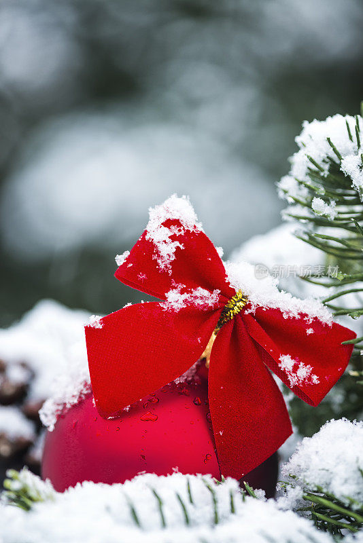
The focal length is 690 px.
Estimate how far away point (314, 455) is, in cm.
19.3
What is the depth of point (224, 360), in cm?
21.4
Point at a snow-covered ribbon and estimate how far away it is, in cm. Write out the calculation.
Pixel: (189, 329)
Opposite edges: (116, 274), (316, 404)
Apparent size = √((316 − 116)² + (404 − 274)²) = 239 px
Actual size ≈ 7.4 cm
Depth = focal length × actual size / apparent size = 690 × 7.4 / 239 = 21.4 cm
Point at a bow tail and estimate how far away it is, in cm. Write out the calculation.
Pixel: (244, 402)
Opposite edges: (233, 320), (252, 469)
Apparent size = √((252 − 233)² + (469 − 320)²) = 150 px
Actual size ≈ 4.6 cm
Depth = focal length × actual size / apparent size = 690 × 4.6 / 150 = 21.2 cm
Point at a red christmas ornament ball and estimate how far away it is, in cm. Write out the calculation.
Pixel: (139, 441)
Opposite edges: (45, 445), (274, 455)
Apparent size = √((274 − 45)² + (455 − 445)²) = 229 px
Actual size ≈ 6.8 cm
Depth = focal length × actual size / apparent size = 690 × 6.8 / 229 = 20.5 cm
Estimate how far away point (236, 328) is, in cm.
21.9
